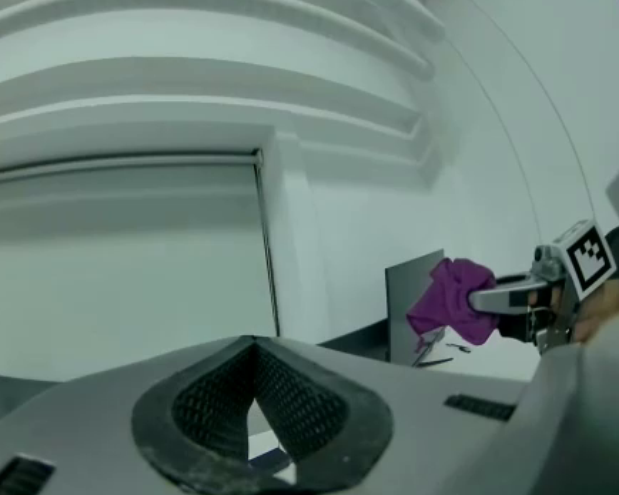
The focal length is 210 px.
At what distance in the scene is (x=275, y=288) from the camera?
2.820 ft

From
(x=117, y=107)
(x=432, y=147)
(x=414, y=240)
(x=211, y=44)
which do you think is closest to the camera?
(x=117, y=107)

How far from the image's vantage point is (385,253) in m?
0.98

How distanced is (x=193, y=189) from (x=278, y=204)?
35.8 cm

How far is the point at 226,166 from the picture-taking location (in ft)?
2.76

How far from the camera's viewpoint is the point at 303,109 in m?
0.87

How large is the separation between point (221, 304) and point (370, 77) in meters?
1.34

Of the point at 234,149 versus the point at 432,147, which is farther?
the point at 432,147

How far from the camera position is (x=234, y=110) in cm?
67.3

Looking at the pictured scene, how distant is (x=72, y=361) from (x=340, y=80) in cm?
161.2

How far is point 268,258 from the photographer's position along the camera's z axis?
0.88m

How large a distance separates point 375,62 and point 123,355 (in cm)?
196.3

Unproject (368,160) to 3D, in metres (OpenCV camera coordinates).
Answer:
(0.301, -0.418, 1.024)

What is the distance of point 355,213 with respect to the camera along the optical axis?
91.7 cm

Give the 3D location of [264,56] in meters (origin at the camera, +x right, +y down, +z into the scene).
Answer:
(-0.136, -0.763, 0.662)

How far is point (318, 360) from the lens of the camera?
8.9cm

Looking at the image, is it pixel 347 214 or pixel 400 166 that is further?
pixel 400 166

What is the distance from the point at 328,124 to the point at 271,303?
0.84m

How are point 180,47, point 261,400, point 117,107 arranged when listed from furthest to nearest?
point 180,47 > point 117,107 > point 261,400

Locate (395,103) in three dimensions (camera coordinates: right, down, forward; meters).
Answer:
(0.513, -0.772, 1.053)

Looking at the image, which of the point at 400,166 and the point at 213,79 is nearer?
the point at 213,79

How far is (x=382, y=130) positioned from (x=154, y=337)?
4.896ft

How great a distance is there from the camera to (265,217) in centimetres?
88.7
